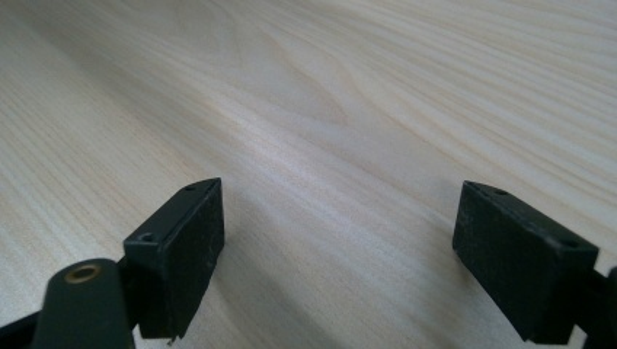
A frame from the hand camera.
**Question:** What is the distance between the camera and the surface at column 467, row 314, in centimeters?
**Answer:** approx. 9.4 cm

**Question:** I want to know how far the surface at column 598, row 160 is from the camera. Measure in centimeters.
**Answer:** approx. 11.9 cm

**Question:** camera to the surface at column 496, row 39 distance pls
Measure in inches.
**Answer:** approx. 6.0 in

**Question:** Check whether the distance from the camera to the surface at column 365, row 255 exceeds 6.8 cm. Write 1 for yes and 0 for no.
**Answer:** 1

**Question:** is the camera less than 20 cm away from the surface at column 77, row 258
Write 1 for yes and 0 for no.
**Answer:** 1

